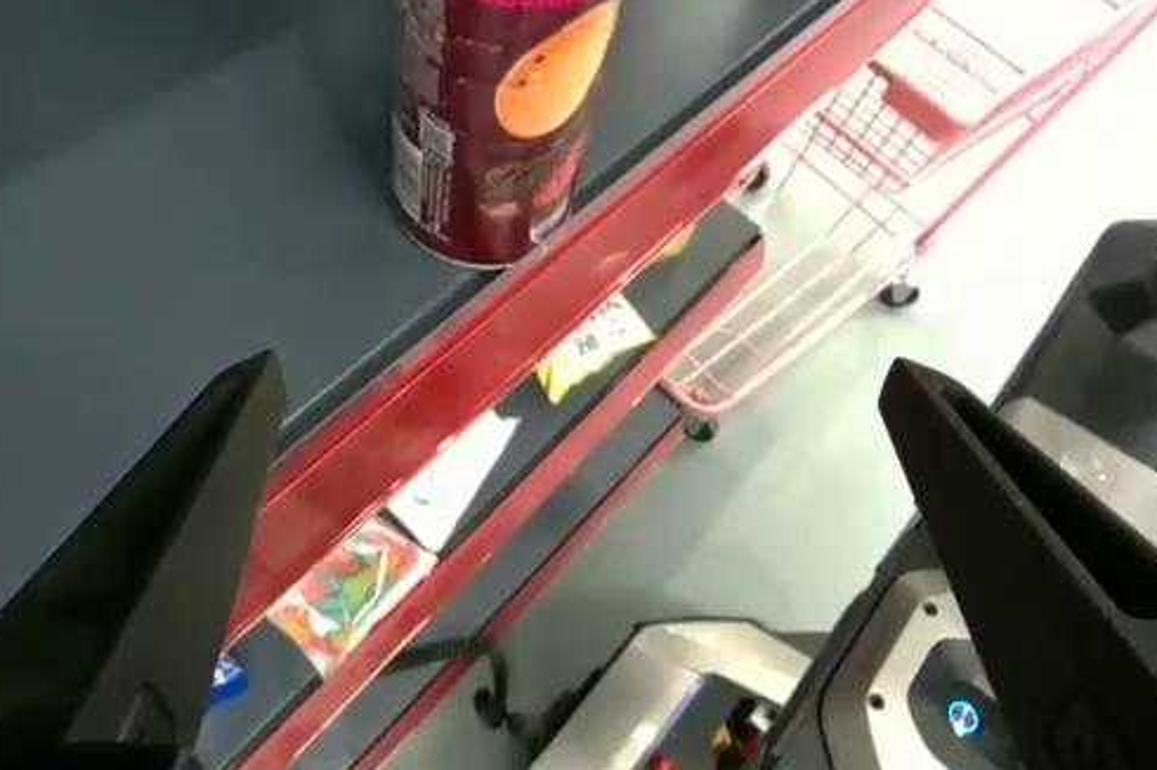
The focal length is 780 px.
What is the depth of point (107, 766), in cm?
6.4
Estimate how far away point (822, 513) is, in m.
1.299
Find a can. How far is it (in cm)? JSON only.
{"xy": [501, 36], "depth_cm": 19.9}
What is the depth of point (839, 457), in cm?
134.6
